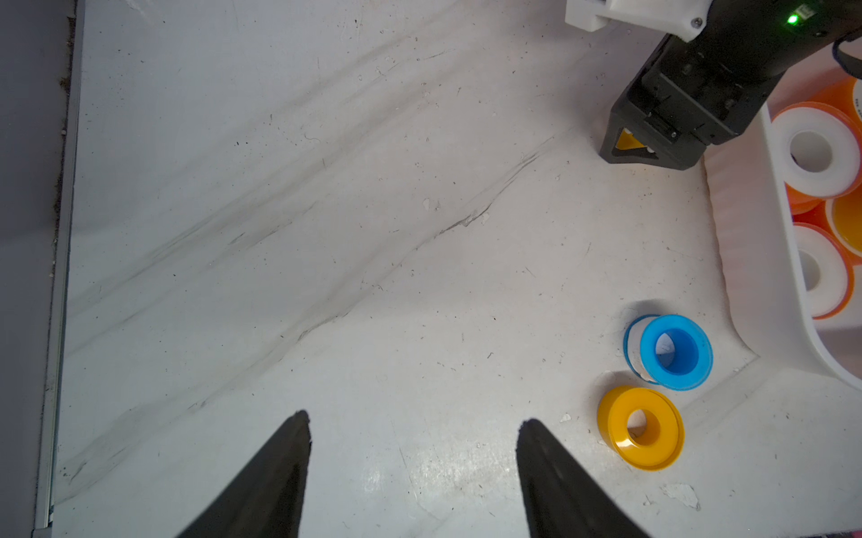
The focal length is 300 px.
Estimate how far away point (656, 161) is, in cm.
23.6
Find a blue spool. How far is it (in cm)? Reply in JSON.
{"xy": [680, 368], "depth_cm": 24.0}
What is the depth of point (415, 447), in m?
0.25
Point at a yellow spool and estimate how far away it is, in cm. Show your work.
Position in the image: (651, 453)
Opposite edges: (617, 452), (667, 398)
Apparent span = √((667 − 617)² + (452 − 398)²) = 74 px
Real span ≈ 5.6 cm
Distance from the camera = focal length × real span ÷ apparent span = 300 × 5.6 ÷ 74 = 22.7 cm
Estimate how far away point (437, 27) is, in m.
0.31
